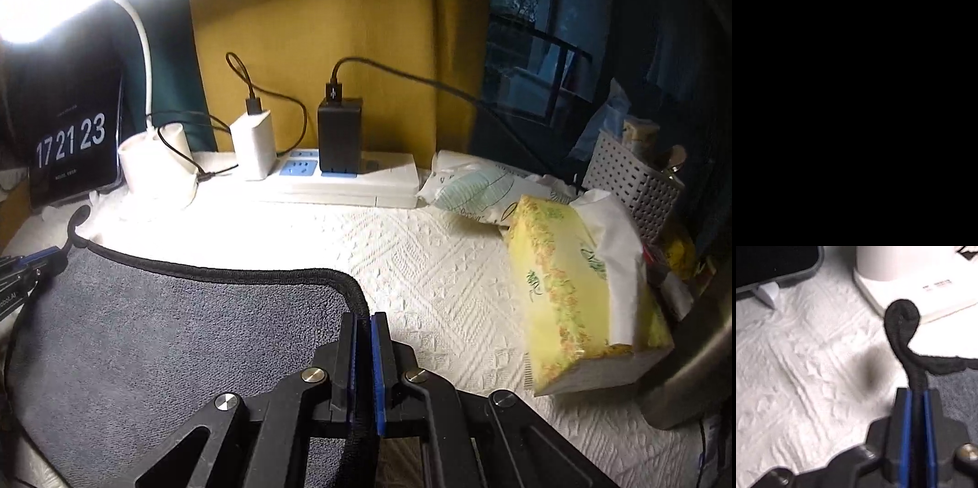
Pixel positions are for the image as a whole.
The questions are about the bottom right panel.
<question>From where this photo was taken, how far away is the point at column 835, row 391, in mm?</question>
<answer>Depth: 177 mm.</answer>
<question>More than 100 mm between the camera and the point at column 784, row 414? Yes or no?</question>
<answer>Yes</answer>
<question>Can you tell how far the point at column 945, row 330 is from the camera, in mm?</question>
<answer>About 198 mm from the camera.</answer>
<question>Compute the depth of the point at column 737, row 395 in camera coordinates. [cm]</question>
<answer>It's roughly 18.1 cm from the lens.</answer>
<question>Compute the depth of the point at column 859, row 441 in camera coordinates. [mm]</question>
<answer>Looks like 155 mm.</answer>
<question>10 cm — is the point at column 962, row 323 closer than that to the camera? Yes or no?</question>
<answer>No</answer>
